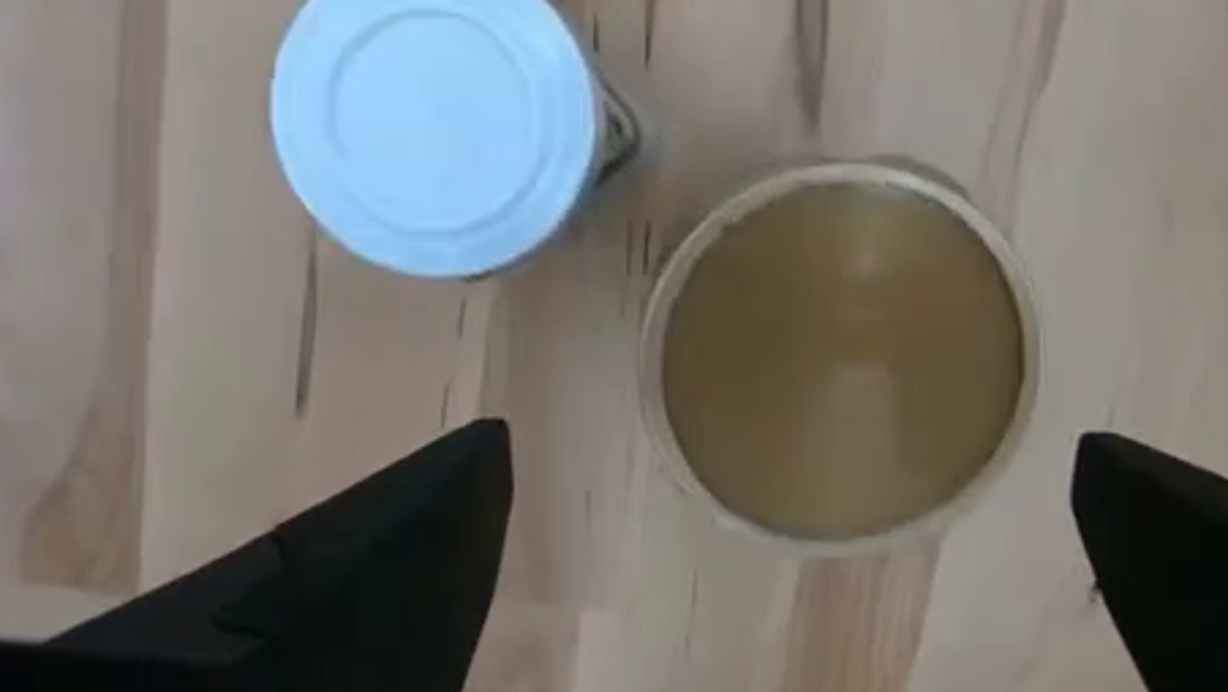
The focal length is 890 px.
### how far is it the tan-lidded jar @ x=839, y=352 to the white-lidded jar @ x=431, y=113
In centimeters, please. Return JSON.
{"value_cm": 6.6}

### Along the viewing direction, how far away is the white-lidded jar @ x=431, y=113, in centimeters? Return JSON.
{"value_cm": 12.0}

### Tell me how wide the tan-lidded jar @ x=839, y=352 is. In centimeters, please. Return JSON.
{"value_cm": 5.7}

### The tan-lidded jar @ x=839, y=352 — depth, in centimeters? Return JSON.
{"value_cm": 12.6}

